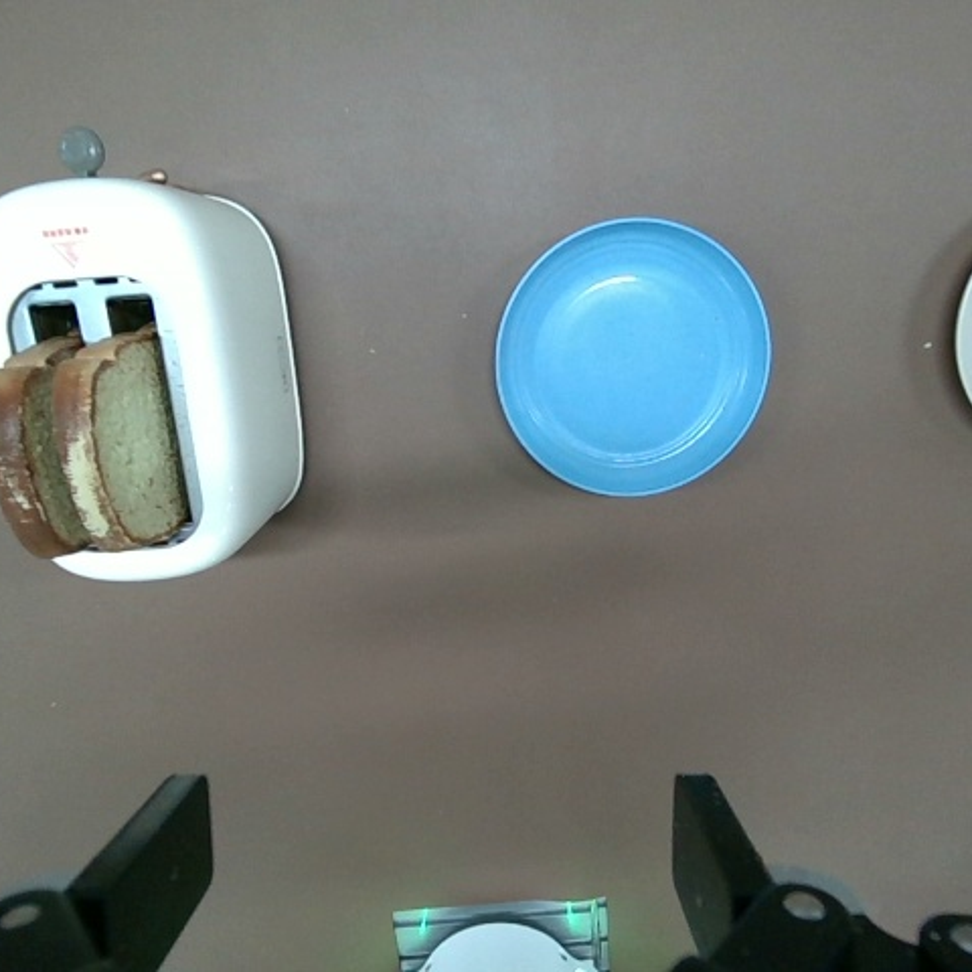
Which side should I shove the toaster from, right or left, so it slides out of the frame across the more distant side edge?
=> left
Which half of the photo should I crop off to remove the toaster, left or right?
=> left
